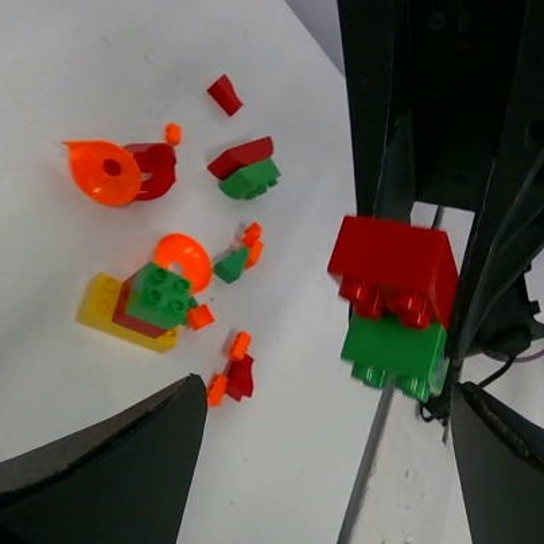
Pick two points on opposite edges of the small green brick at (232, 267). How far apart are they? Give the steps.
Real size ≈ 3.1 cm
Edge pixels: (218, 277), (248, 256)
Size in pixels = √((248 - 218)² + (277 - 256)²) = 37 px
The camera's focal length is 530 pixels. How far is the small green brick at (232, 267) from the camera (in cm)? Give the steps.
Depth = focal length × real size / size in pixels = 530 × 3.1 / 37 = 44.4 cm
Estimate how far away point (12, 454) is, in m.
0.30
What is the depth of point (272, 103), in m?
0.56
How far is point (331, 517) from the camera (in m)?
0.46
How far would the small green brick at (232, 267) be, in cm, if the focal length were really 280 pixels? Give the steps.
Depth = focal length × real size / size in pixels = 280 × 3.1 / 37 = 23.5 cm
